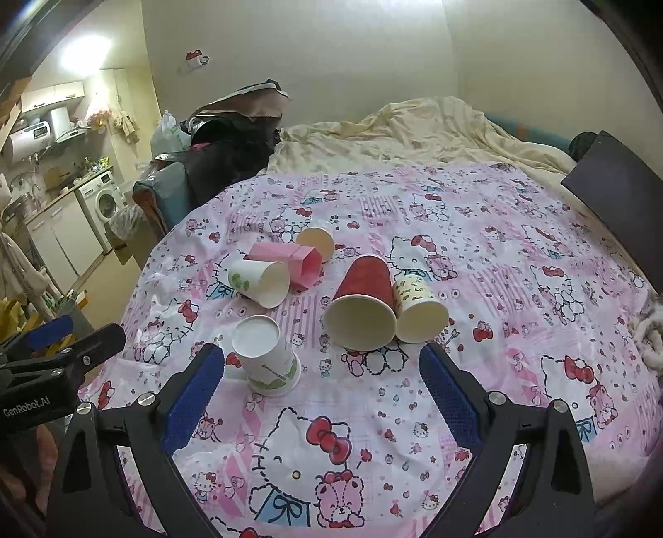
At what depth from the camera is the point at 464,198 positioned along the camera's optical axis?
22.22 inches

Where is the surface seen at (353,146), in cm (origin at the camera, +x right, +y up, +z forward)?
(15.6, 62.2, 111.7)

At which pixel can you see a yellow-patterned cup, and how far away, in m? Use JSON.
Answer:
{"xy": [419, 311], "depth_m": 0.277}

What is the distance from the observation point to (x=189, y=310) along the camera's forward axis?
0.39 m

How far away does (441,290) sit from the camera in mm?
357

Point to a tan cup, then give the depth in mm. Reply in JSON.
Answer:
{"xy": [317, 244], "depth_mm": 438}

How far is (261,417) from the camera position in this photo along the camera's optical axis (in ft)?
0.82

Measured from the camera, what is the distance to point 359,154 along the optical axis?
1022 mm

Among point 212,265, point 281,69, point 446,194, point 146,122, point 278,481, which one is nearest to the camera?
point 278,481

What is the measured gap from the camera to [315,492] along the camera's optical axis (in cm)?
17.1

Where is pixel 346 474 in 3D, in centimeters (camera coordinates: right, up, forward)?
(2.4, -18.6, 18.5)

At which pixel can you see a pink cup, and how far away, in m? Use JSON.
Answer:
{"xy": [290, 265], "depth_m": 0.391}

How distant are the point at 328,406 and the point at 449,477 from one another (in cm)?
15.3

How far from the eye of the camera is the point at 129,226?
706 millimetres

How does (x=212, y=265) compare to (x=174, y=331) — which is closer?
(x=174, y=331)

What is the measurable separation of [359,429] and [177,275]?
43.1cm

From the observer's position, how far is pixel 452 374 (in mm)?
83

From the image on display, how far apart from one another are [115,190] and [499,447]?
321.3cm

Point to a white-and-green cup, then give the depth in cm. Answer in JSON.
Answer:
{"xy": [267, 356], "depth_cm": 23.1}

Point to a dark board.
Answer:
(618, 182)

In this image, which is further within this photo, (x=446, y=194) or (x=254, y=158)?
(x=254, y=158)

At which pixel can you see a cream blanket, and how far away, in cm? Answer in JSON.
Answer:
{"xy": [414, 128], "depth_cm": 114.9}

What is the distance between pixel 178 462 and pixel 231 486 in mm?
71
